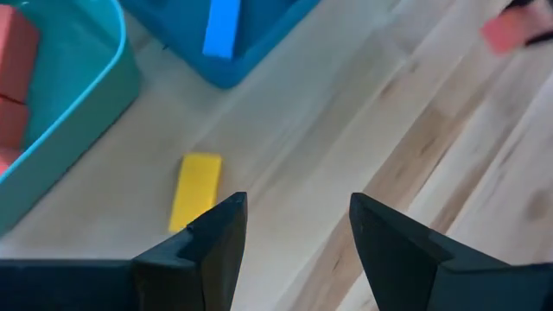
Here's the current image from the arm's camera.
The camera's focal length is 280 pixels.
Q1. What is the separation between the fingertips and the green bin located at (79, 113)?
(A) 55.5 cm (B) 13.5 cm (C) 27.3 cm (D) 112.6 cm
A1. B

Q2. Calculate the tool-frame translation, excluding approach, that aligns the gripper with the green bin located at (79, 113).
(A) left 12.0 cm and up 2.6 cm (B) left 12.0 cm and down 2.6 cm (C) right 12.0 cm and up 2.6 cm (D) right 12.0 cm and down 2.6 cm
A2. A

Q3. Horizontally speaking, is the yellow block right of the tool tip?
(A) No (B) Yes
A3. A

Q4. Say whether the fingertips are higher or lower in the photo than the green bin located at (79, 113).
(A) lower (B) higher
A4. A

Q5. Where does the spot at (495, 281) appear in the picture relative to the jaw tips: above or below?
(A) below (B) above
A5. A

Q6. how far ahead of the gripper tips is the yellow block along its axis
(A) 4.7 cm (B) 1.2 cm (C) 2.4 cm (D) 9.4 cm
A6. D

